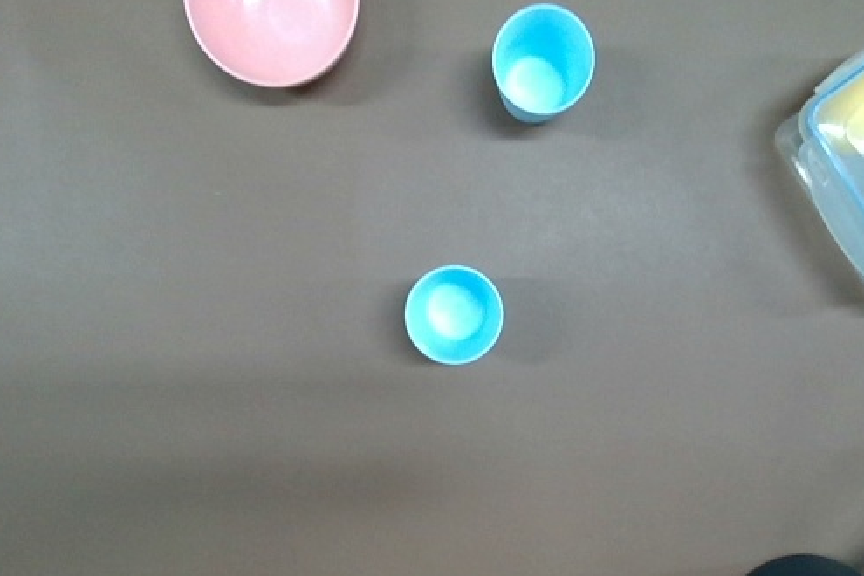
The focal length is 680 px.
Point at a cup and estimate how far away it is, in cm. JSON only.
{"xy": [541, 46], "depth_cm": 55.6}
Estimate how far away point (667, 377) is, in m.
0.62
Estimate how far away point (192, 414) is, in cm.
62.0
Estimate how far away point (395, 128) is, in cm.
58.1
